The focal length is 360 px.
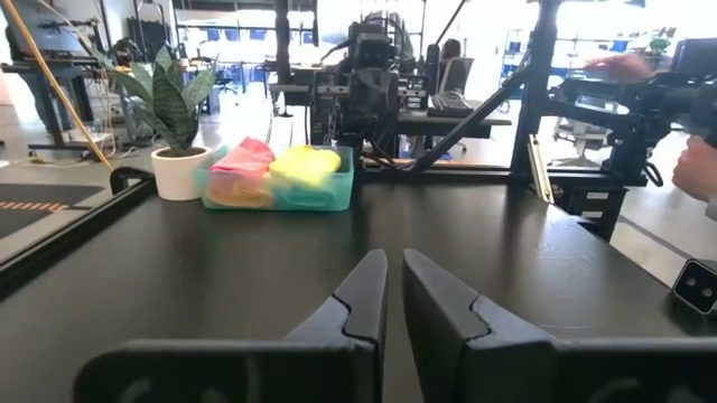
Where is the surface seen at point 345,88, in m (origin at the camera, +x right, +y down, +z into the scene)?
(-0.025, -0.181, 0.564)

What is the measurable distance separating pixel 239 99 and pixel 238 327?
15.593ft

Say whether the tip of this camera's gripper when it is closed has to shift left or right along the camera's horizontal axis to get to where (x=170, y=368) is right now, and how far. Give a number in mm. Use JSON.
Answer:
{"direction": "left", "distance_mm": 29}

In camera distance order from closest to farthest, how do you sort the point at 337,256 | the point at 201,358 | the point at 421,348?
the point at 201,358 < the point at 421,348 < the point at 337,256

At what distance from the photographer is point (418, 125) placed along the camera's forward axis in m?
1.041

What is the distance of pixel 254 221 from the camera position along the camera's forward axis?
0.538 metres

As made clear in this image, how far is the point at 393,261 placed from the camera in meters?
0.439

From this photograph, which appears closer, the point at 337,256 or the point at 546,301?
the point at 546,301

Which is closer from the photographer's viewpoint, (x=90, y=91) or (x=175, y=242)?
(x=175, y=242)

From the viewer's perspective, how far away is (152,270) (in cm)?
41.3

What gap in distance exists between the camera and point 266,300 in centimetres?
36.6

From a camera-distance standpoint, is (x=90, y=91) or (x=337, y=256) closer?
(x=337, y=256)

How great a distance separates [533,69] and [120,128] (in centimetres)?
433.5

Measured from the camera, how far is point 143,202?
0.598 metres

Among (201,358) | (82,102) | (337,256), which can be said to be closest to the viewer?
(201,358)

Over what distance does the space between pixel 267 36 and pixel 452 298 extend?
5.022m

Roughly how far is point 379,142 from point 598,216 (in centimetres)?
53.6

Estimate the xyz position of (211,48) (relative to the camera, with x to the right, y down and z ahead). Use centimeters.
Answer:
(-186.0, -193.8, 445.3)

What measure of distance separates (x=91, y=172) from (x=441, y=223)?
150.40 inches

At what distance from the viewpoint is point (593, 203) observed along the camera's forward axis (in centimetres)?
81.5

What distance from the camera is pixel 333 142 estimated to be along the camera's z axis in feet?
2.456

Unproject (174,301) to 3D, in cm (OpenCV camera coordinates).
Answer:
(-18.8, 9.7, 36.2)

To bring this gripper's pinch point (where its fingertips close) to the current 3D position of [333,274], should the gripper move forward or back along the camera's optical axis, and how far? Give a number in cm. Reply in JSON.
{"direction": "forward", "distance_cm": 30.2}

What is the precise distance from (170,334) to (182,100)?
0.391 meters

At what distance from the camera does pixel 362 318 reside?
0.212ft

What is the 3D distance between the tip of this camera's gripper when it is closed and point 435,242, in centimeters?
38.9

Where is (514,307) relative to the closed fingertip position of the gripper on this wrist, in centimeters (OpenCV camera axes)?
(14.4, 8.4, 25.4)
